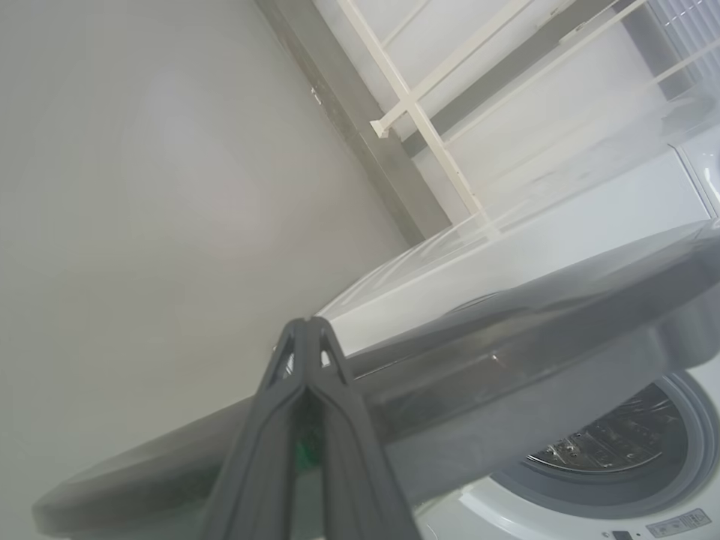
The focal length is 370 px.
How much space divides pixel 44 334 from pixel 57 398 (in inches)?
3.71

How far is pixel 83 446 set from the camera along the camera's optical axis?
1.514ft

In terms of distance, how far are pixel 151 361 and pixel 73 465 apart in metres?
0.17

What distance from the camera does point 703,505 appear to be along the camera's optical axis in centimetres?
45.9

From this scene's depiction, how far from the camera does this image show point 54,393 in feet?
1.50

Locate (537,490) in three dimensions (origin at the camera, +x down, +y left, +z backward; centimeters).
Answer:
(32.6, -26.1, -56.9)

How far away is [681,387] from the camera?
1.386ft

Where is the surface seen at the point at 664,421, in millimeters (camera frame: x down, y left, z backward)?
(185, -371, -476)

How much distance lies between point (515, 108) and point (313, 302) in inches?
25.55

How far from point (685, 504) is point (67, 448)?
793mm

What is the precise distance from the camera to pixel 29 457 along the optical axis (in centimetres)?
41.5

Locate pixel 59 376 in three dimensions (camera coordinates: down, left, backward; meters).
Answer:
(0.153, 0.424, -0.468)

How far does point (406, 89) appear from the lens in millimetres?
912

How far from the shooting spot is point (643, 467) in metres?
0.52

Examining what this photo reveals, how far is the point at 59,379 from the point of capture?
0.47 meters

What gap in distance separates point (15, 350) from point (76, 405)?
0.11 metres

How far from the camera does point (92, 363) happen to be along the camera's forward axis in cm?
50.4
